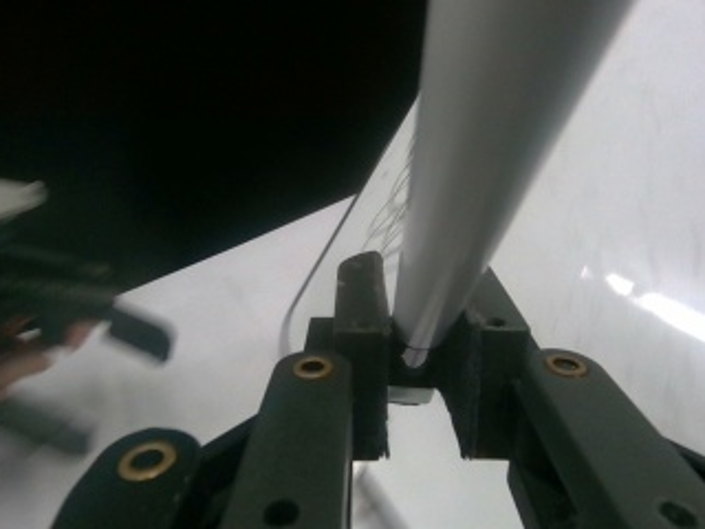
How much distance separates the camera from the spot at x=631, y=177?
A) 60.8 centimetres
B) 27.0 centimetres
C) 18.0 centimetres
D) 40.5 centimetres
C
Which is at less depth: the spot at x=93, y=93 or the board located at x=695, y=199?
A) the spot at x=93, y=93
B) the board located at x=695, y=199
B
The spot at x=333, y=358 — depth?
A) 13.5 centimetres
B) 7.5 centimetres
B
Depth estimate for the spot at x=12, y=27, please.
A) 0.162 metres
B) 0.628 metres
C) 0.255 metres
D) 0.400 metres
D
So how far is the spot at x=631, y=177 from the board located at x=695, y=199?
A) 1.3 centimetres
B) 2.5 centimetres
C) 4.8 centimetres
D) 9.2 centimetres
B
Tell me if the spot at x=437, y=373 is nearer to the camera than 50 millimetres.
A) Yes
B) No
B
